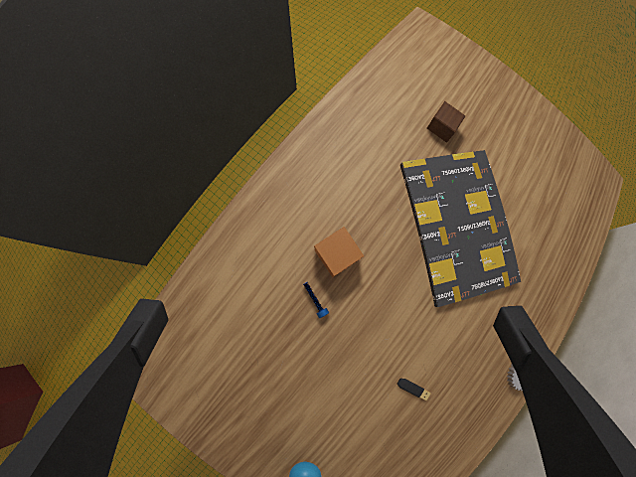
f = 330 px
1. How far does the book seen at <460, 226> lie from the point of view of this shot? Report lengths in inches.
Approx. 16.7 inches
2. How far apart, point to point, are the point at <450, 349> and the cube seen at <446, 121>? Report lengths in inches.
Approx. 12.4 inches
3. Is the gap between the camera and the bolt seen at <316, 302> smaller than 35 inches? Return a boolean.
True
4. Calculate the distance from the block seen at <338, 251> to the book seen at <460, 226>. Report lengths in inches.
Approx. 7.0 inches
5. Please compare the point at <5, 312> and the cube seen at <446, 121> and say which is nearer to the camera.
The cube seen at <446, 121>
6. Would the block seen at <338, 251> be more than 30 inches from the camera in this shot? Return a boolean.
False
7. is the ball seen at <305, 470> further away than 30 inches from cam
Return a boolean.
False
